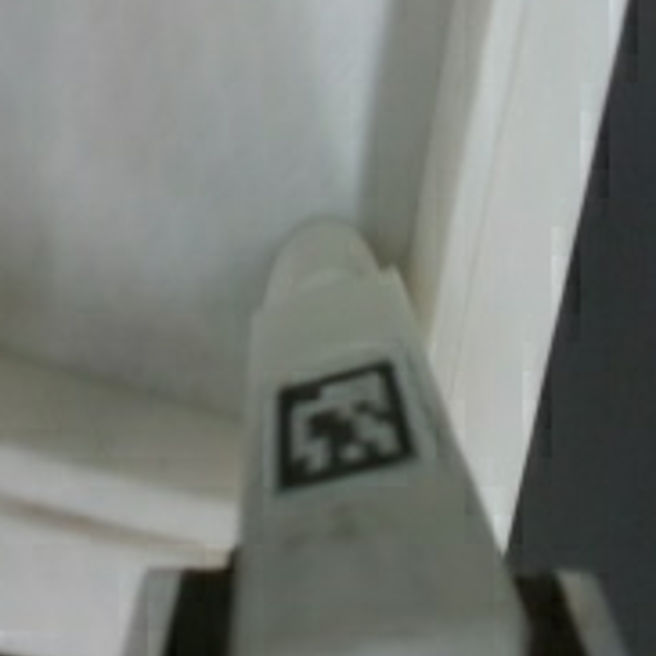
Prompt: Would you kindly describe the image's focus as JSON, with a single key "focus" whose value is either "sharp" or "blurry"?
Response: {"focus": "blurry"}

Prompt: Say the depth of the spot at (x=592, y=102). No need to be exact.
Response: Measured from the camera, the spot at (x=592, y=102) is 12 centimeters away.

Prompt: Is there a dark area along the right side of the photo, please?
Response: Yes, there is a dark area along the right side.

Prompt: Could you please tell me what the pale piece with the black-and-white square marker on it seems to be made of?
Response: Probably plastic

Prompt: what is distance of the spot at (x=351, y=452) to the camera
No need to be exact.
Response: The estimated depth of the spot at (x=351, y=452) from the camera is 8 centimeters.

